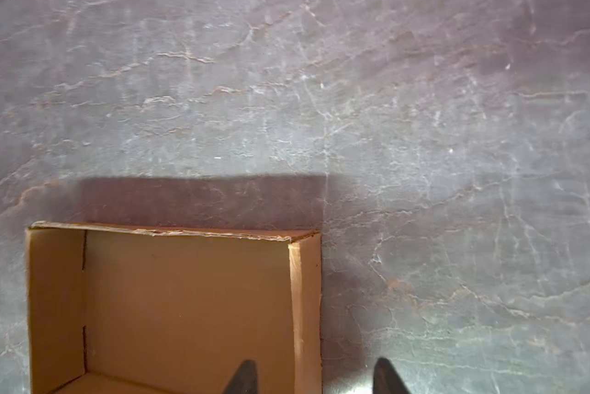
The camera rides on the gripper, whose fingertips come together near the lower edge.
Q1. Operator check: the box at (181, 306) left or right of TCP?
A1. Left

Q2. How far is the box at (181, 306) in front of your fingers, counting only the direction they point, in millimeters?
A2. 167 mm

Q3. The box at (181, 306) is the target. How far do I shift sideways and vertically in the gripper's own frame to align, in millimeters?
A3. 123 mm to the left, then 133 mm down

